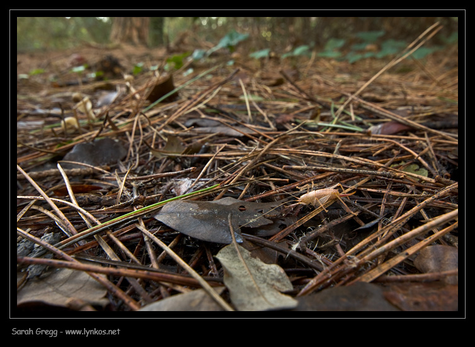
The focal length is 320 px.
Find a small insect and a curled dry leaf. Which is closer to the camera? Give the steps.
Small insect: pixel (322, 198), depth ≈ 13.0 cm
Curled dry leaf: pixel (254, 281), depth ≈ 10.2 cm
Comparison: 10.2 < 13.0
Answer: curled dry leaf
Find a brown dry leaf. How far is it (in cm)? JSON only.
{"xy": [215, 217], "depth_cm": 12.3}
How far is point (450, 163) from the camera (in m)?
0.17
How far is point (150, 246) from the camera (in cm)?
12.0
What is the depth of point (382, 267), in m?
0.11
